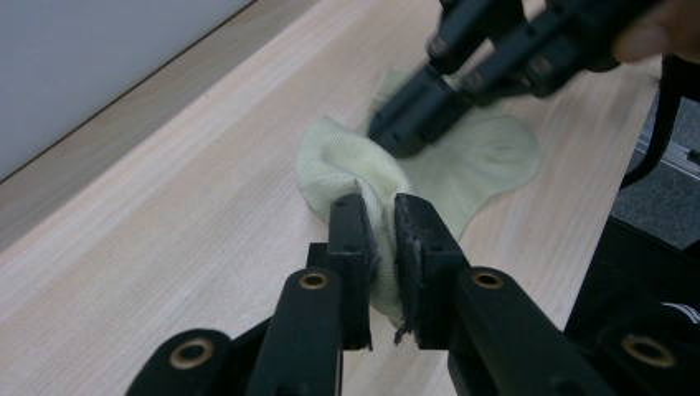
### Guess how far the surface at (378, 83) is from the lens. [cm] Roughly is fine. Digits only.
22

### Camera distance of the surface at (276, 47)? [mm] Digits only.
225

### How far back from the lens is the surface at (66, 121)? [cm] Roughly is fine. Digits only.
18

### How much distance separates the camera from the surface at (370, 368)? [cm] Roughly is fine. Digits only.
15

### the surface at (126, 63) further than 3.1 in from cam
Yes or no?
yes

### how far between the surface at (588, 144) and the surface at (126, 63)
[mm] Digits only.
261

